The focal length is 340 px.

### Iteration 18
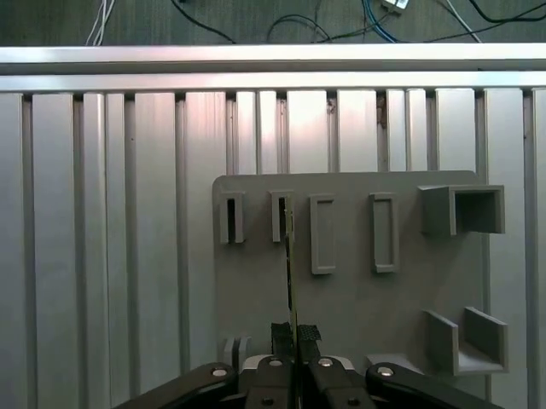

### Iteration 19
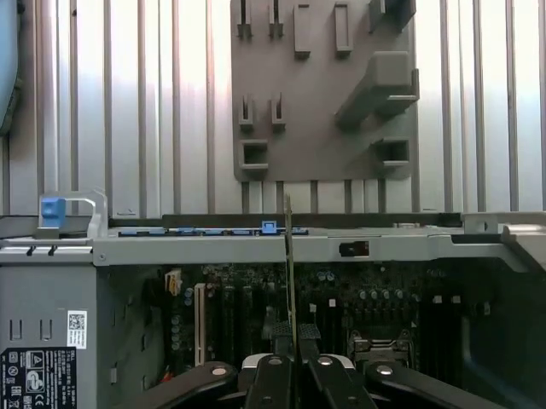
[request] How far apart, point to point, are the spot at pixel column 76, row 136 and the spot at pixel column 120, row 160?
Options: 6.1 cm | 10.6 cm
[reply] 6.1 cm
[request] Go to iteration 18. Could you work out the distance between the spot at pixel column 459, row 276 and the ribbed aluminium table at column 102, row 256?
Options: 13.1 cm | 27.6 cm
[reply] 27.6 cm
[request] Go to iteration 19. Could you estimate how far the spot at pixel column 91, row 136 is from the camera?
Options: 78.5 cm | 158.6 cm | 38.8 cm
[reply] 38.8 cm
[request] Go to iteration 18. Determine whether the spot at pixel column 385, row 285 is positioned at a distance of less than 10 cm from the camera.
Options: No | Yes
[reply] No
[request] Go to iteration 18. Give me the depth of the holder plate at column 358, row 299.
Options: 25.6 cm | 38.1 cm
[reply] 25.6 cm
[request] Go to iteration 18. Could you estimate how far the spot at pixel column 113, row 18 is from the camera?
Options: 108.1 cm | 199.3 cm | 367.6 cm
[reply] 108.1 cm
